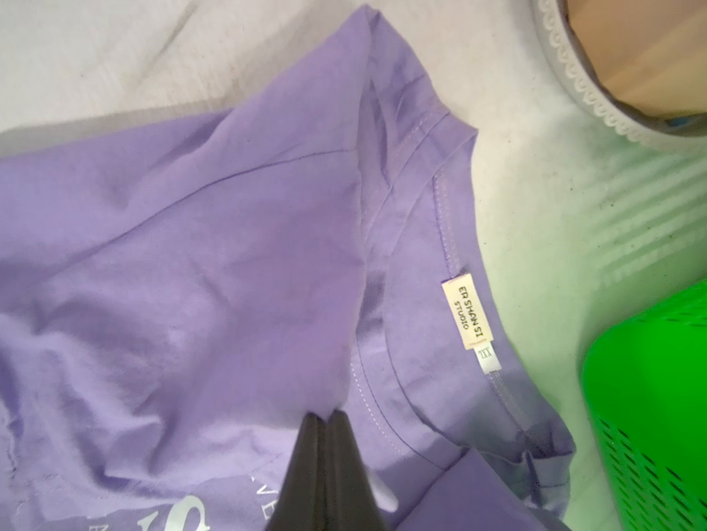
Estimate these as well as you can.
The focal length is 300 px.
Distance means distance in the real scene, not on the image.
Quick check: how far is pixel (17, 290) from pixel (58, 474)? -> about 8.6 cm
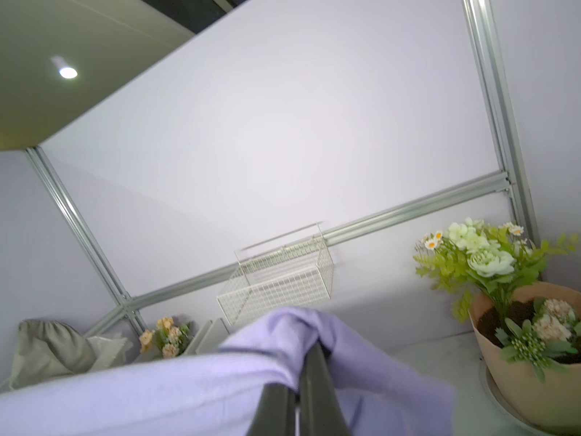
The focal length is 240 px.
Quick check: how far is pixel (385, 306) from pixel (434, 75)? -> about 56.5 cm
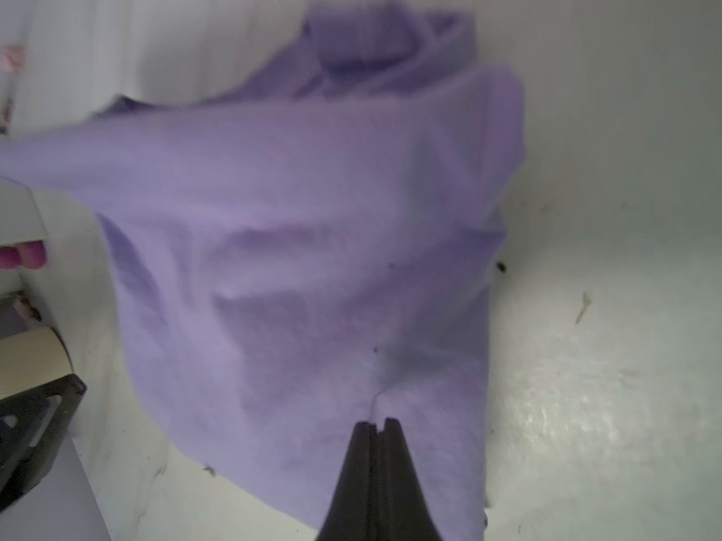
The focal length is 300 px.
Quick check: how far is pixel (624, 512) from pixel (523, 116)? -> about 14.9 cm
